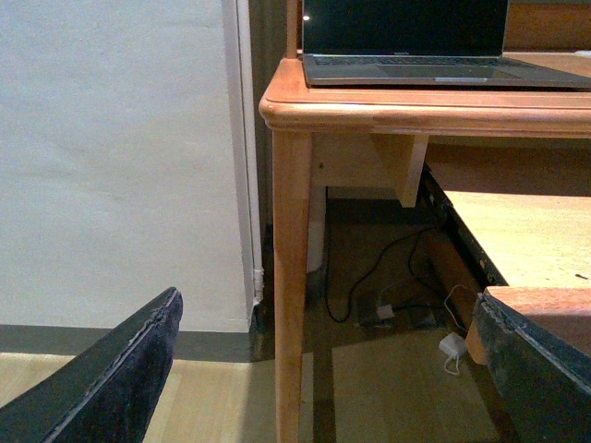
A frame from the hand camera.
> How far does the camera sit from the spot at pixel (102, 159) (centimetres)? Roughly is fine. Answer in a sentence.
The distance from the camera to the spot at pixel (102, 159) comes out to 67 cm.
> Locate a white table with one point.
I can't find the white table in this picture.
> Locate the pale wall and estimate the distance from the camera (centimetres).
(112, 157), 67 cm
